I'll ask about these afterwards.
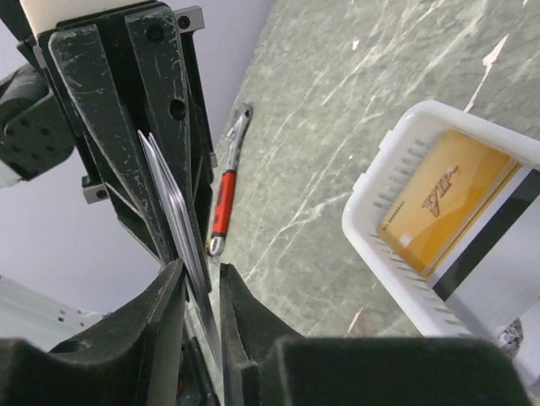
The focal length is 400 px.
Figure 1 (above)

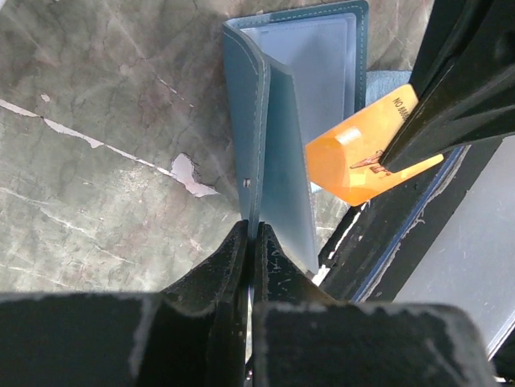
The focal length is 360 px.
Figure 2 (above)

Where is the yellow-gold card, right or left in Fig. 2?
right

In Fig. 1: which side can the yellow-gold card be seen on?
right

